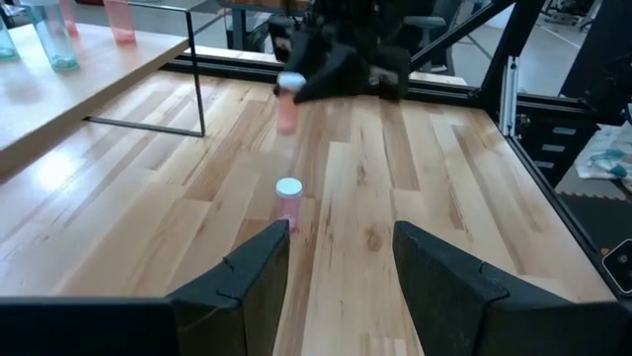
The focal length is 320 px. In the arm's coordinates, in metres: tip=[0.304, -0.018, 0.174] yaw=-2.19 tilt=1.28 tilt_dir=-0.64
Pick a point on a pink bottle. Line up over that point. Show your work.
Pink bottle: at (288, 186)
Going straight down, the gripper lands: below the image
Offset right in the image ≈ -0.030 m
Offset up in the image ≈ 0.182 m
Image right, in the arm's axes = (cos(yaw), sin(yaw)) = (cos(-2.19), sin(-2.19)) = (-0.580, -0.814)
Image up, in the arm's axes = (-sin(yaw), cos(yaw)) = (0.814, -0.580)
Move = offset right × image right + offset up × image up = -0.030 × (-0.580, -0.814) + 0.182 × (0.814, -0.580) = (0.166, -0.081) m
Goal = tip + move = (0.304, -0.018) + (0.166, -0.081) = (0.470, -0.099) m
Distance to move = √(0.166² + (-0.081)²) = 0.185 m
Lined up before the move (within 0.02 m)? 0.185 ≥ 0.02, so no
